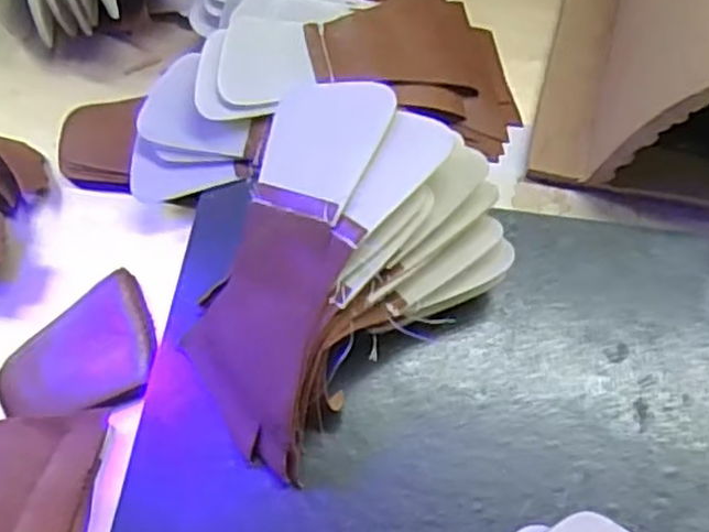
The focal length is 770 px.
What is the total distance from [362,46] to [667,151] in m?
0.18

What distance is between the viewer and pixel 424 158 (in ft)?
1.07

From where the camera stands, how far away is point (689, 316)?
0.39 meters

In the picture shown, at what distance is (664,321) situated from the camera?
384mm

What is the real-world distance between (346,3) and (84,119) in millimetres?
166

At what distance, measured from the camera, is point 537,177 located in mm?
436

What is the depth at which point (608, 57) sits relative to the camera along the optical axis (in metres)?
0.45

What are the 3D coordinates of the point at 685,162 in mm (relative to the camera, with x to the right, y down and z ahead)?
(186, -58, 437)

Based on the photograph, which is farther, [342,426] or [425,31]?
[425,31]

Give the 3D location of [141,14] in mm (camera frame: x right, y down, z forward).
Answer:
(-130, -153, 470)

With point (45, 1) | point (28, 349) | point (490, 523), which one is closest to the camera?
point (490, 523)

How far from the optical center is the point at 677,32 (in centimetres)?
38.4

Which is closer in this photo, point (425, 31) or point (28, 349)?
point (28, 349)

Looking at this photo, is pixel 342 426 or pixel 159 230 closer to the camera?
pixel 342 426

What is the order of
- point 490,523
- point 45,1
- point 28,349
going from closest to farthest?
point 490,523, point 28,349, point 45,1

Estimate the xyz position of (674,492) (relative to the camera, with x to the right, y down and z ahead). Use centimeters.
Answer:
(14.4, 10.2, 35.0)

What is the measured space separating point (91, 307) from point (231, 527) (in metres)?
0.14

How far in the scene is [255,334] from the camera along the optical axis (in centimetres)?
34.7

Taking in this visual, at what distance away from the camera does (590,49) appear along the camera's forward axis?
17.95 inches

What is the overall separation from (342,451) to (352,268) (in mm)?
89

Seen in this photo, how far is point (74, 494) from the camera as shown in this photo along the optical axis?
0.36 meters

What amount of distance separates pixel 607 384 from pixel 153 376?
8.59 inches

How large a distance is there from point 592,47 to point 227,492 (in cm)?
32.1
